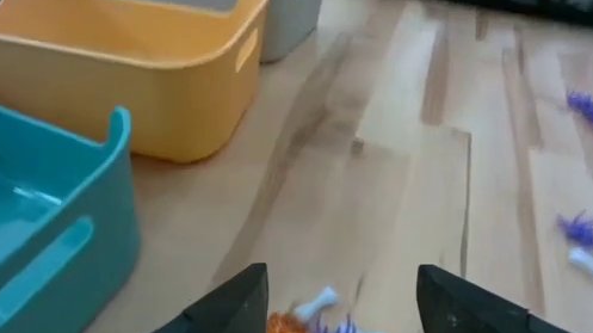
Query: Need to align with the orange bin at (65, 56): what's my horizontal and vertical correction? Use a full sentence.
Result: Before approaching the orange bin, the arm must first move 0.135 m left and 0.064 m up.
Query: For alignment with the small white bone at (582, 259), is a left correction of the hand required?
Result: nope
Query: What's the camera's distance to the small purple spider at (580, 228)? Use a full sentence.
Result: The depth of the small purple spider at (580, 228) is 0.247 m.
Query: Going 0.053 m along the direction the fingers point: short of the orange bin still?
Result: yep
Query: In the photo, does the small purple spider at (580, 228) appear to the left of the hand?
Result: nope
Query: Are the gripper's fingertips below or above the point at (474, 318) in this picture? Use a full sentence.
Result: The gripper's fingertips appear above the point at (474, 318) in the picture.
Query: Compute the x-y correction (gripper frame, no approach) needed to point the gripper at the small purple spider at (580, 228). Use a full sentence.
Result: It's 0.164 m right and 0.038 m down in the gripper's frame.
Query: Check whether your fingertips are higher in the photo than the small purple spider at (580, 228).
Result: Nope.
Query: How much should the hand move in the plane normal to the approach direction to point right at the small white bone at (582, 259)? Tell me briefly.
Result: You'd move 0.153 m right and 0.049 m down.
